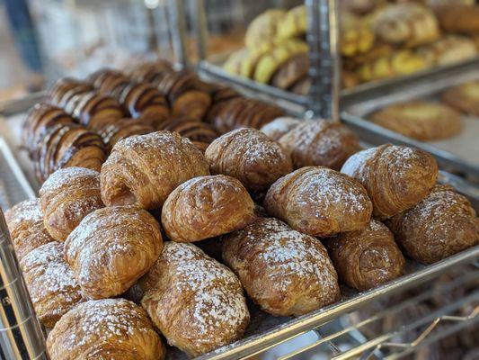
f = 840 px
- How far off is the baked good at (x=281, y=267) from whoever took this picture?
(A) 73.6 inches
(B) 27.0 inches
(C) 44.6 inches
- (B) 27.0 inches
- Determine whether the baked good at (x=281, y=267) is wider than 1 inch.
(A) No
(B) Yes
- (B) Yes
